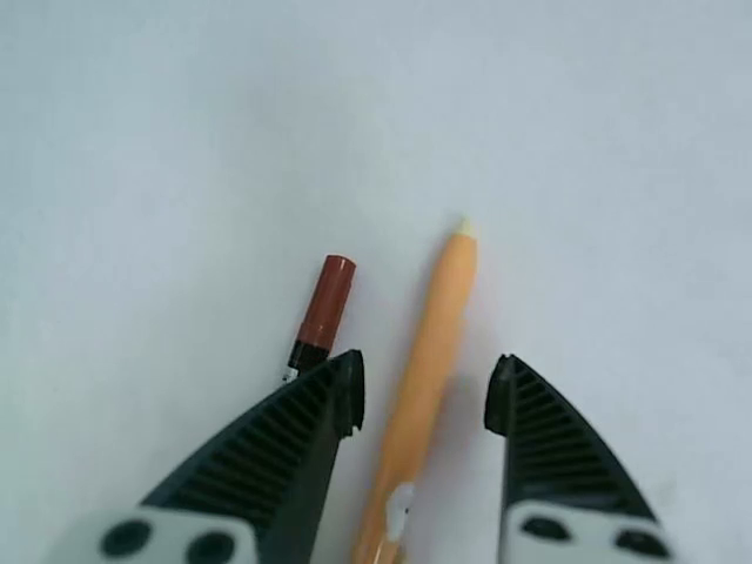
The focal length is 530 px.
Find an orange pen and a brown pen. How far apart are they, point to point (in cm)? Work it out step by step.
Orange pen: at (438, 317), depth ≈ 15.0 cm
Brown pen: at (322, 303), depth ≈ 15.6 cm
Gap in the image plane ≈ 3.4 cm
Depth gap = 15.6 − 15.0 = 0.6 cm
Distance = √(gap in the image plane² + depth gap²) = √(3.4² + 0.6²) = 3.5 cm
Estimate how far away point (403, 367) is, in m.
0.154
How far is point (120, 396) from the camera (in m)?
0.172
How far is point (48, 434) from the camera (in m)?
0.175
